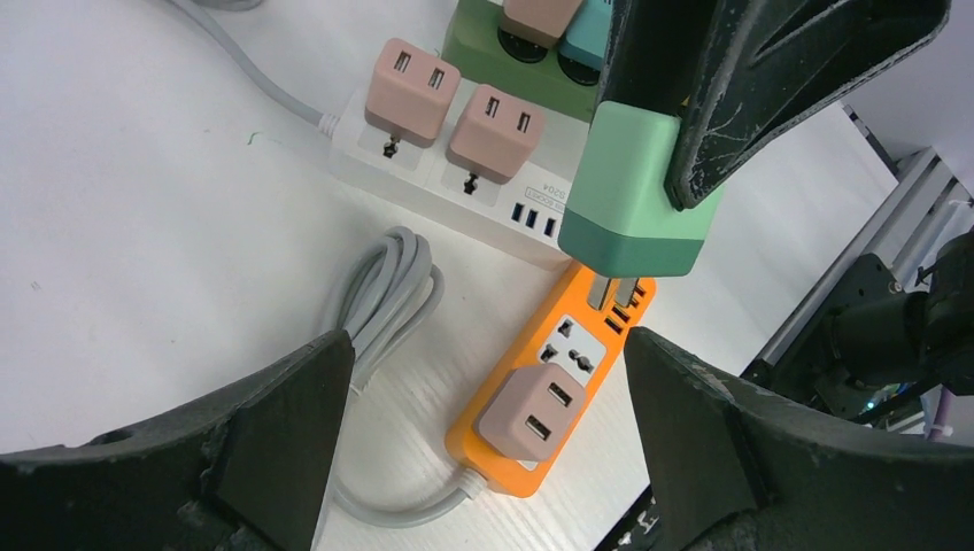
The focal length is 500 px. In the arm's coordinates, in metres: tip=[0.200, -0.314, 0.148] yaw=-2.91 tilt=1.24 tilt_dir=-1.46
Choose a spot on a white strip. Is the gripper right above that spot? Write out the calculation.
White strip: at (460, 188)
Spot straight below the gripper: (406, 390)
Error right in the image ≈ 0.019 m
Error up in the image ≈ 0.111 m
Image right, in the arm's axes = (cos(yaw), sin(yaw)) = (cos(-2.91), sin(-2.91)) = (-0.973, -0.230)
Image up, in the arm's axes = (-sin(yaw), cos(yaw)) = (0.230, -0.973)
Move = error right * image right + error up * image up = 0.019 * (-0.973, -0.230) + 0.111 * (0.230, -0.973) = (0.007, -0.112) m
Goal = tip + move = (0.200, -0.314) + (0.007, -0.112) = (0.207, -0.426) m
Length of the move = sqrt(0.007^2 + (-0.112)^2) = 0.112 m
Lined up (within 0.02 m)? 0.112 >= 0.02, so no
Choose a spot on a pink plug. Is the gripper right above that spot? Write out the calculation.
Pink plug: at (534, 410)
Spot straight below the gripper: (406, 390)
Error right in the image ≈ 0.043 m
Error up in the image ≈ -0.015 m
Image right, in the arm's axes = (cos(yaw), sin(yaw)) = (cos(-2.91), sin(-2.91)) = (-0.973, -0.230)
Image up, in the arm's axes = (-sin(yaw), cos(yaw)) = (0.230, -0.973)
Move = error right * image right + error up * image up = 0.043 * (-0.973, -0.230) + (-0.015) * (0.230, -0.973) = (-0.045, 0.005) m
Goal = tip + move = (0.200, -0.314) + (-0.045, 0.005) = (0.155, -0.309) m
Length of the move = sqrt((-0.045)^2 + 0.005^2) = 0.045 m
Lined up (within 0.02 m)? 0.045 >= 0.02, so no
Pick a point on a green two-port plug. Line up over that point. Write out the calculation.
Green two-port plug: at (636, 195)
Spot straight below the gripper: (406, 390)
Error right in the image ≈ 0.026 m
Error up in the image ≈ 0.030 m
Image right, in the arm's axes = (cos(yaw), sin(yaw)) = (cos(-2.91), sin(-2.91)) = (-0.973, -0.230)
Image up, in the arm's axes = (-sin(yaw), cos(yaw)) = (0.230, -0.973)
Move = error right * image right + error up * image up = 0.026 * (-0.973, -0.230) + 0.030 * (0.230, -0.973) = (-0.018, -0.035) m
Goal = tip + move = (0.200, -0.314) + (-0.018, -0.035) = (0.182, -0.349) m
Length of the move = sqrt((-0.018)^2 + (-0.035)^2) = 0.039 m
Lined up before moving (within 0.02 m)? 0.039 >= 0.02, so no
